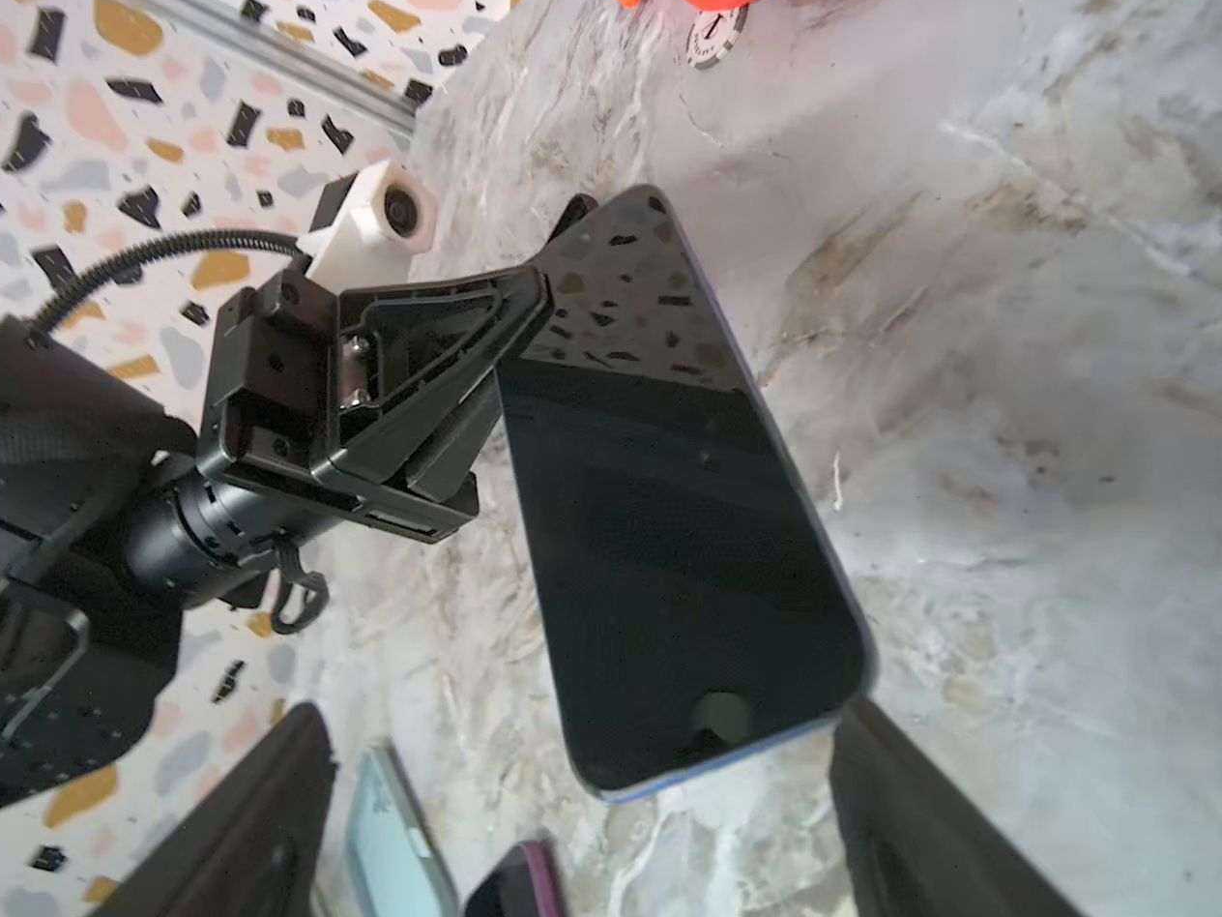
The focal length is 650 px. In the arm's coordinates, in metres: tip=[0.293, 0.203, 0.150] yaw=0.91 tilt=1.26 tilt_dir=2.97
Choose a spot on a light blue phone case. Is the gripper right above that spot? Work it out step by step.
Light blue phone case: at (390, 854)
Where the gripper would land: (806, 741)
Offset right in the image ≈ -0.374 m
Offset up in the image ≈ -0.042 m
Image right, in the arm's axes = (cos(yaw), sin(yaw)) = (cos(0.91), sin(0.91)) = (0.614, 0.790)
Image up, in the arm's axes = (-sin(yaw), cos(yaw)) = (-0.790, 0.614)
Move = offset right · image right + offset up · image up = -0.374 · (0.614, 0.790) + (-0.042) · (-0.790, 0.614) = (-0.196, -0.321) m
Goal = tip + move = (0.293, 0.203) + (-0.196, -0.321) = (0.097, -0.118) m
Length of the move = √((-0.196)² + (-0.321)²) = 0.376 m
Lined up (within 0.02 m)? 0.376 ≥ 0.02, so no
